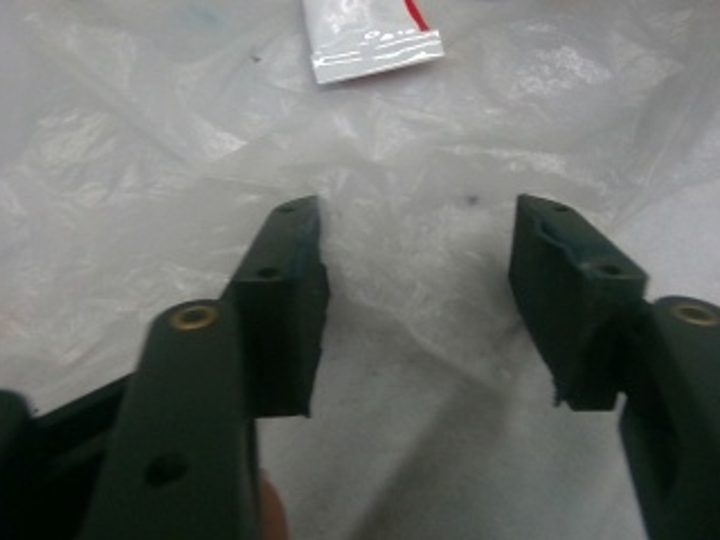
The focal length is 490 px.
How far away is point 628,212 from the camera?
0.112 metres

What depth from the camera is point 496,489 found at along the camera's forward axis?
8.8cm

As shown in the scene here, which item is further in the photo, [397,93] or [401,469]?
[397,93]

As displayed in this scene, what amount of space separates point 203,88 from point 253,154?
0.025m

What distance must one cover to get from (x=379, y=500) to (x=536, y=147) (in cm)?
9.0

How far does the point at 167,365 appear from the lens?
62mm

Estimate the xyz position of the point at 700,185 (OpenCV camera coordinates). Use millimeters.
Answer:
(85, -21, 115)

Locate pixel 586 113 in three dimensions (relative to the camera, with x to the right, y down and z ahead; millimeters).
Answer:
(60, -41, 124)

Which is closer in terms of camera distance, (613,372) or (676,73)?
(613,372)

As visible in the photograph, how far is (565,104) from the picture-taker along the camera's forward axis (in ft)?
0.412

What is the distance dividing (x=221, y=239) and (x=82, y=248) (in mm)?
30

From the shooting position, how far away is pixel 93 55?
0.439ft

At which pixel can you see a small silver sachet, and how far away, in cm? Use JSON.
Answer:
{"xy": [374, 41], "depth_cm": 13.1}

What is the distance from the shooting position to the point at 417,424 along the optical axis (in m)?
0.094

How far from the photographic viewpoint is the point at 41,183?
11.7cm

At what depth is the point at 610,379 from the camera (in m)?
0.065

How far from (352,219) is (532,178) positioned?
45 mm

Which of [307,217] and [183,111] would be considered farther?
[183,111]
